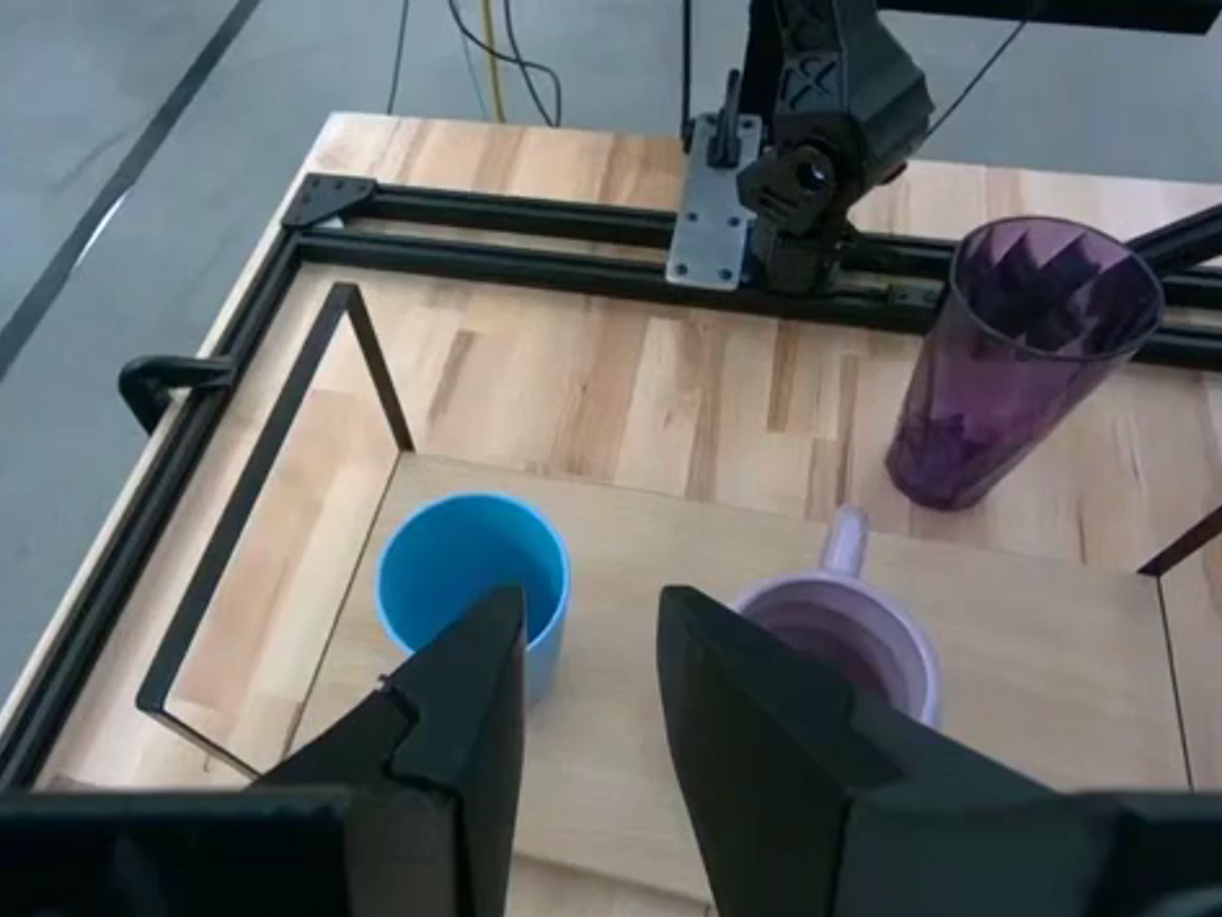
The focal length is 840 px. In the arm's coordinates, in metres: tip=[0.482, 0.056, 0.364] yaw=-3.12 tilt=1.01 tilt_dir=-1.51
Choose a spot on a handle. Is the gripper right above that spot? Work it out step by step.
Handle: at (851, 528)
Spot straight below the gripper: below the picture
Gap right in the picture ≈ 0.115 m
Gap up in the picture ≈ 0.144 m
Picture right, in the arm's axes = (cos(yaw), sin(yaw)) = (cos(-3.12), sin(-3.12)) = (-1.000, -0.022)
Picture up, in the arm's axes = (-sin(yaw), cos(yaw)) = (0.022, -1.000)
Move = gap right · picture right + gap up · picture up = 0.115 · (-1.000, -0.022) + 0.144 · (0.022, -1.000) = (-0.112, -0.147) m
Target = tip + move = (0.482, 0.056) + (-0.112, -0.147) = (0.370, -0.091) m
Length of the move = √((-0.112)² + (-0.147)²) = 0.185 m
Lined up (within 0.02 m)? 0.185 ≥ 0.02, so no
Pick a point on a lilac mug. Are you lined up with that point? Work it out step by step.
Lilac mug: at (833, 618)
Spot straight below the gripper: below the picture
Gap right in the picture ≈ 0.103 m
Gap up in the picture ≈ 0.110 m
Picture right, in the arm's axes = (cos(yaw), sin(yaw)) = (cos(-3.12), sin(-3.12)) = (-1.000, -0.022)
Picture up, in the arm's axes = (-sin(yaw), cos(yaw)) = (0.022, -1.000)
Move = gap right · picture right + gap up · picture up = 0.103 · (-1.000, -0.022) + 0.110 · (0.022, -1.000) = (-0.101, -0.112) m
Target = tip + move = (0.482, 0.056) + (-0.101, -0.112) = (0.381, -0.056) m
Length of the move = √((-0.101)² + (-0.112)²) = 0.151 m
Lined up (within 0.02 m)? 0.151 ≥ 0.02, so no
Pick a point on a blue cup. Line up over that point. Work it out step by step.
Blue cup: at (476, 543)
Spot straight below the gripper: below the picture
Gap right in the picture ≈ -0.045 m
Gap up in the picture ≈ 0.158 m
Picture right, in the arm's axes = (cos(yaw), sin(yaw)) = (cos(-3.12), sin(-3.12)) = (-1.000, -0.022)
Picture up, in the arm's axes = (-sin(yaw), cos(yaw)) = (0.022, -1.000)
Move = gap right · picture right + gap up · picture up = -0.045 · (-1.000, -0.022) + 0.158 · (0.022, -1.000) = (0.048, -0.157) m
Target = tip + move = (0.482, 0.056) + (0.048, -0.157) = (0.530, -0.101) m
Length of the move = √(0.048² + (-0.157)²) = 0.164 m
Lined up before the move (within 0.02 m)? 0.164 ≥ 0.02, so no
